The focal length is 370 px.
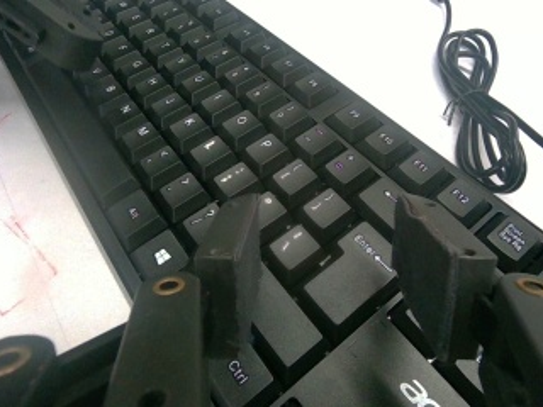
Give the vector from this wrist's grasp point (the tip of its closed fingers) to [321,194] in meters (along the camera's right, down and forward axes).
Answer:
(0.003, -0.010, 0.027)

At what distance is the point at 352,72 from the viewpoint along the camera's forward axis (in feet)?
0.699

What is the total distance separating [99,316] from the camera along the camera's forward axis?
0.466ft

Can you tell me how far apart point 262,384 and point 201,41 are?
0.566 feet

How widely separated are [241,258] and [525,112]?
18.8cm

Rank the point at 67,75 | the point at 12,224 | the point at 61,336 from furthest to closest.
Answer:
the point at 67,75 → the point at 12,224 → the point at 61,336

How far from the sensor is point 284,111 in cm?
16.5

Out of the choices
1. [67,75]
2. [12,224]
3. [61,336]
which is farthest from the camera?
[67,75]

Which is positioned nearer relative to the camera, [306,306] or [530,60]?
[306,306]

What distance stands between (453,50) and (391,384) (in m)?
0.186

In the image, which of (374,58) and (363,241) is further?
(374,58)

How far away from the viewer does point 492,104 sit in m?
0.169

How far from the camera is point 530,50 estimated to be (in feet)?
0.706

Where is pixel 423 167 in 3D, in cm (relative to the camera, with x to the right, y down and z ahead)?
(6.0, -1.4, 14.1)

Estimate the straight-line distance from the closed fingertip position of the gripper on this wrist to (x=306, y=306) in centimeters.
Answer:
2.9

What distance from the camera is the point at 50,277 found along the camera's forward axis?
0.153m

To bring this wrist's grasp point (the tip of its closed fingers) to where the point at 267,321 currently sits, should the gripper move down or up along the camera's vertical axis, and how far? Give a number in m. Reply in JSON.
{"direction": "down", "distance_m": 0.031}

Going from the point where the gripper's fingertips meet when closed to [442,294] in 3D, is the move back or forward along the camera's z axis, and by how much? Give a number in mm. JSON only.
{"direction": "back", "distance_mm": 40}

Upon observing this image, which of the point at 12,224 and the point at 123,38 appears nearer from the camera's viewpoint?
the point at 12,224

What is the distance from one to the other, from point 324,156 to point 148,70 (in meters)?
0.106

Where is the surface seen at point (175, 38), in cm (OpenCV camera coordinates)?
(-5.4, -9.3, 21.1)

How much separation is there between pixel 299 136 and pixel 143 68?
0.094 metres

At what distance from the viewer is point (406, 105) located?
0.195 m

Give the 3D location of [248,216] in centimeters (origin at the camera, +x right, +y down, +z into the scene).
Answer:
(-0.5, 0.3, 8.9)

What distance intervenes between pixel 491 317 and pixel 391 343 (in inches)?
1.99

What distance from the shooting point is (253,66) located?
193 millimetres

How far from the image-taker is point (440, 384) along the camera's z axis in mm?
104
